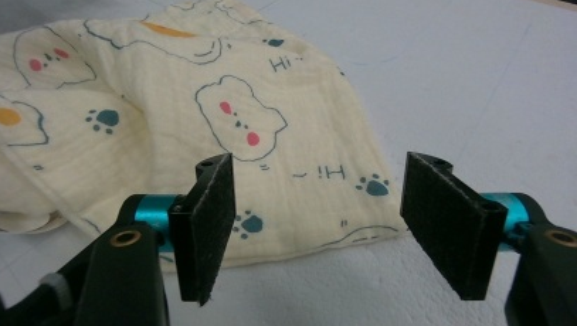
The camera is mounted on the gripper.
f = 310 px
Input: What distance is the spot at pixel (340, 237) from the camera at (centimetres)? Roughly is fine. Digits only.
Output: 14
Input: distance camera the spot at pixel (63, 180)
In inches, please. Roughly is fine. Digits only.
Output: 6
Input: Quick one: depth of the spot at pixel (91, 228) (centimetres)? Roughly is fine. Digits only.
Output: 14
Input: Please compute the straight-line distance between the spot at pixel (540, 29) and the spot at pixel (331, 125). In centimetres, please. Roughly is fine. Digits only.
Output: 22
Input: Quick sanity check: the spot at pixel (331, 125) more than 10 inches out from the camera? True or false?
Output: false
